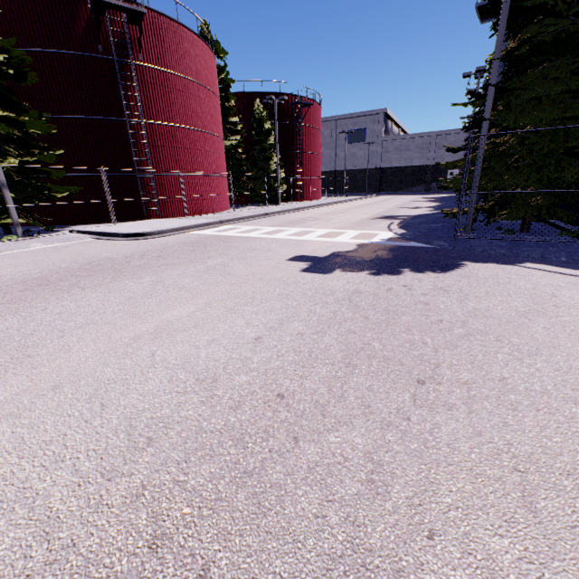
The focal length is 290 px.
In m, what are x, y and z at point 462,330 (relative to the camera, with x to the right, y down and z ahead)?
(2.38, 0.57, 3.98)

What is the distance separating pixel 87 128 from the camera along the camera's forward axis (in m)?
17.1

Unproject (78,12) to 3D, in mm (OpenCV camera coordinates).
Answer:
(-11350, -14898, 15555)

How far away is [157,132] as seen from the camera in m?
19.0

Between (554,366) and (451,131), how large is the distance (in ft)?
210

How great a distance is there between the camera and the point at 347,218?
18.0 meters

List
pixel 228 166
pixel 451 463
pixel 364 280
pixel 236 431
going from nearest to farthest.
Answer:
pixel 451 463
pixel 236 431
pixel 364 280
pixel 228 166

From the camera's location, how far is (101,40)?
53.5ft

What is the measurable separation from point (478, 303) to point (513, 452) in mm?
3209

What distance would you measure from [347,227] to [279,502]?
13.3 metres

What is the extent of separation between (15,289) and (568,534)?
906cm

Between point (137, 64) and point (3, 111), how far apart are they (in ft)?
25.9

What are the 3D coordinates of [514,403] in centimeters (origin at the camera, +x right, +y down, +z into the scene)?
(206, 104, 266)

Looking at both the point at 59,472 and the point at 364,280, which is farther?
the point at 364,280

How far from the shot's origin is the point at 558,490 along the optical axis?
1897 mm

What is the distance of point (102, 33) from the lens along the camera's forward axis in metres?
16.2

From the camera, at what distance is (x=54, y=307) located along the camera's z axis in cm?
531

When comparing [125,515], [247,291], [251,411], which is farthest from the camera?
[247,291]

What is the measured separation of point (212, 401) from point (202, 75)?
84.3ft

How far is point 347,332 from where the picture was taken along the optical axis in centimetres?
403

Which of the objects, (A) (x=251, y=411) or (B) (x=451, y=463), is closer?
(B) (x=451, y=463)

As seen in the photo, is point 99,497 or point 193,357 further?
point 193,357

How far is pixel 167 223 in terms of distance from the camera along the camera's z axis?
52.0ft
